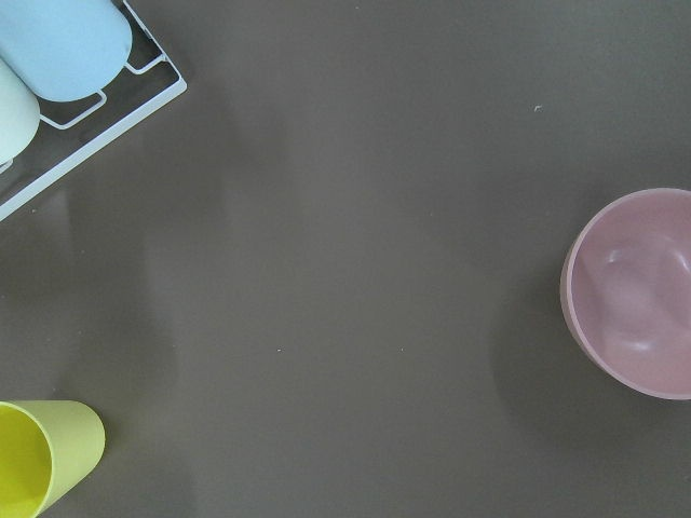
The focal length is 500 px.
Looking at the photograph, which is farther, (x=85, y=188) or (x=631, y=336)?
(x=85, y=188)

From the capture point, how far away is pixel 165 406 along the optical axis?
36.7 cm

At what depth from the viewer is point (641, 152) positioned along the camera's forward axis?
0.386m

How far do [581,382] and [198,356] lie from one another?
0.919 feet

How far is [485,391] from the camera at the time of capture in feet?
1.191

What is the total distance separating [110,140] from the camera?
1.307 ft

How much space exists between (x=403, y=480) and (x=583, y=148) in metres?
0.283

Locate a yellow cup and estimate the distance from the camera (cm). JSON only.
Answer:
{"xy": [38, 458], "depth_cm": 35.2}

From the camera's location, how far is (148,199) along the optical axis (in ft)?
1.276

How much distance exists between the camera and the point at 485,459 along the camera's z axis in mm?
356

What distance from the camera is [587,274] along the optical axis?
1.216 ft

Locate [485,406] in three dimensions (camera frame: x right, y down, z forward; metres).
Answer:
(0.100, 0.104, 0.362)

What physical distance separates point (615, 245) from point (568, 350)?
85mm

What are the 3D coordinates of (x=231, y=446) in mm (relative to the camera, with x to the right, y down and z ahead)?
(-82, 133, 362)

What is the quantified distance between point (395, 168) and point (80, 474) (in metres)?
0.308

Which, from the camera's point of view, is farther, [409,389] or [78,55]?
[409,389]

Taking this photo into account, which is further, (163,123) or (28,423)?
(163,123)

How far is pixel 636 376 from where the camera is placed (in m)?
0.345
